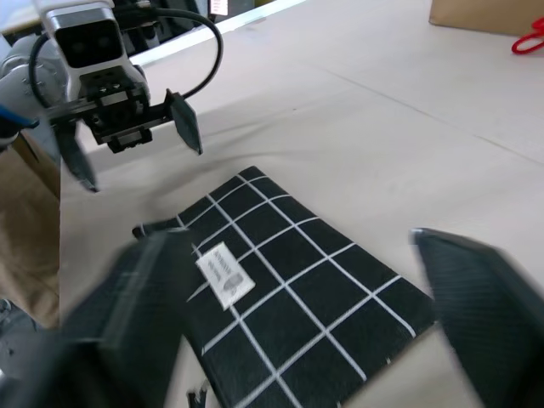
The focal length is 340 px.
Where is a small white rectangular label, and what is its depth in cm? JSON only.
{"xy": [229, 280], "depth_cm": 23.6}
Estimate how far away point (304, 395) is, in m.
0.17
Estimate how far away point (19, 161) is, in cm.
79.3
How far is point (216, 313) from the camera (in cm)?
22.0
